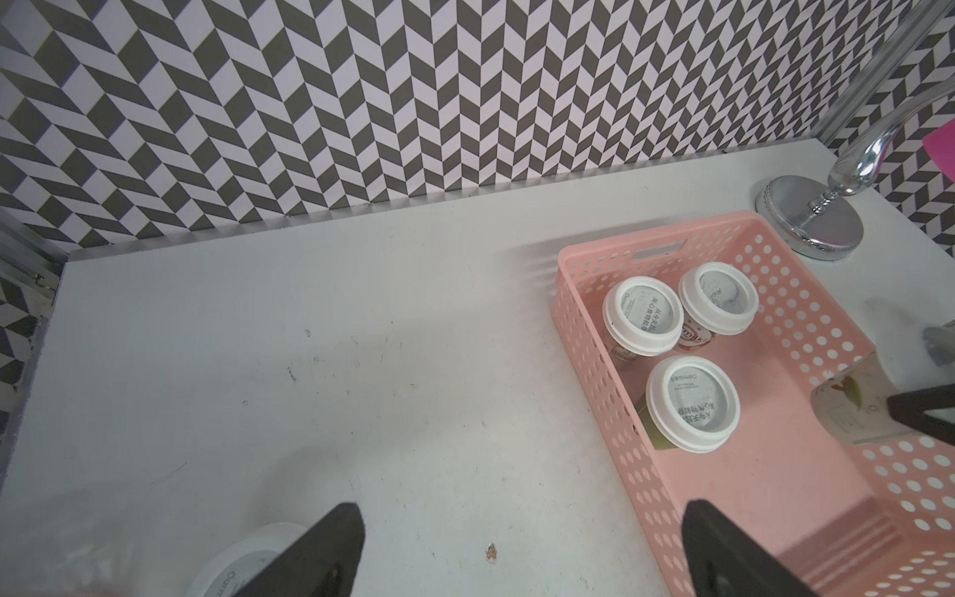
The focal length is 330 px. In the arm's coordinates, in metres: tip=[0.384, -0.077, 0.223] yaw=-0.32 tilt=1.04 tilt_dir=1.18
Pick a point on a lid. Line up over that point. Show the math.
Lid: at (641, 303)
Where the gripper would land: (476, 533)
Error right in the image ≈ 0.146 m
Error up in the image ≈ 0.170 m
Image right, in the arm's axes = (cos(yaw), sin(yaw)) = (cos(-0.32), sin(-0.32)) = (0.949, -0.315)
Image up, in the arm's axes = (-sin(yaw), cos(yaw)) = (0.315, 0.949)
Move = error right * image right + error up * image up = 0.146 * (0.949, -0.315) + 0.170 * (0.315, 0.949) = (0.192, 0.115) m
Goal = tip + move = (0.384, -0.077) + (0.192, 0.115) = (0.576, 0.038) m
Distance to move = sqrt(0.192^2 + 0.115^2) = 0.224 m
Lined up before moving (within 0.02 m)? 0.224 >= 0.02, so no
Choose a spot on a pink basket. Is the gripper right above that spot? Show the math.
Pink basket: at (850, 511)
Where the gripper would land: (476, 533)
Error right in the image ≈ 0.350 m
Error up in the image ≈ 0.014 m
Image right, in the arm's axes = (cos(yaw), sin(yaw)) = (cos(-0.32), sin(-0.32)) = (0.949, -0.315)
Image up, in the arm's axes = (-sin(yaw), cos(yaw)) = (0.315, 0.949)
Move = error right * image right + error up * image up = 0.350 * (0.949, -0.315) + 0.014 * (0.315, 0.949) = (0.337, -0.097) m
Goal = tip + move = (0.384, -0.077) + (0.337, -0.097) = (0.721, -0.174) m
Distance to move = sqrt(0.337^2 + (-0.097)^2) = 0.351 m
Lined up (within 0.02 m)? 0.351 >= 0.02, so no
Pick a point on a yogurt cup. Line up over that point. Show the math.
Yogurt cup: at (688, 407)
Where the gripper would land: (476, 533)
Error right in the image ≈ 0.166 m
Error up in the image ≈ 0.079 m
Image right, in the arm's axes = (cos(yaw), sin(yaw)) = (cos(-0.32), sin(-0.32)) = (0.949, -0.315)
Image up, in the arm's axes = (-sin(yaw), cos(yaw)) = (0.315, 0.949)
Move = error right * image right + error up * image up = 0.166 * (0.949, -0.315) + 0.079 * (0.315, 0.949) = (0.182, 0.023) m
Goal = tip + move = (0.384, -0.077) + (0.182, 0.023) = (0.566, -0.054) m
Distance to move = sqrt(0.182^2 + 0.023^2) = 0.183 m
Lined up before moving (within 0.02 m)? 0.183 >= 0.02, so no
